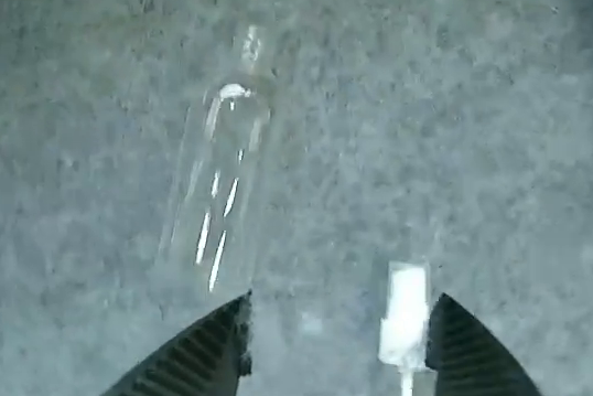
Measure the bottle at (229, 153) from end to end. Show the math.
True size ~ 13.4 cm
Edge pixels: (194, 313), (258, 25)
Size in pixels = sqrt((258 - 194)**2 + (313 - 25)**2) = 295 px
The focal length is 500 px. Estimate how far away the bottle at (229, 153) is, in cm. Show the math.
Distance from the camera = focal length * true size / size in pixels = 500 * 13.4 / 295 = 22.7 cm
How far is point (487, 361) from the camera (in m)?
0.100
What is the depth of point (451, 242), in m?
0.209
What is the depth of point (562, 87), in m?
0.195
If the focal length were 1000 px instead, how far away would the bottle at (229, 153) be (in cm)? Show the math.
Distance from the camera = focal length * true size / size in pixels = 1000 * 13.4 / 295 = 45.4 cm
